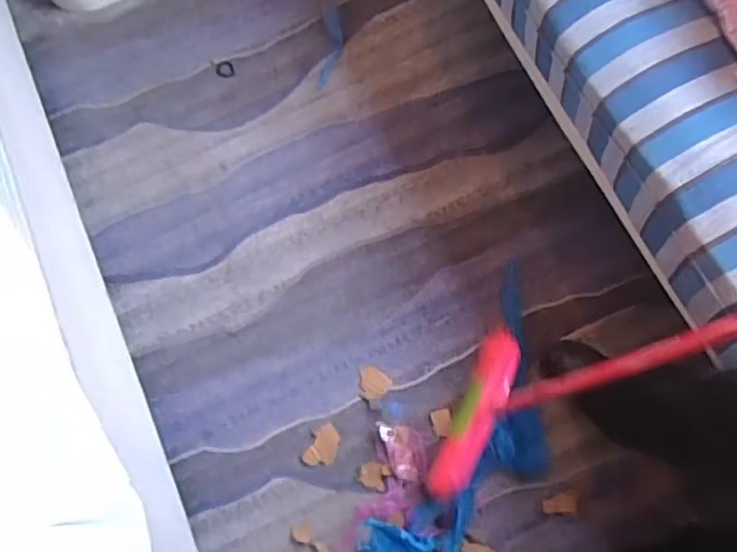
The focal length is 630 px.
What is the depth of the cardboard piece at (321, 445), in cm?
124.2
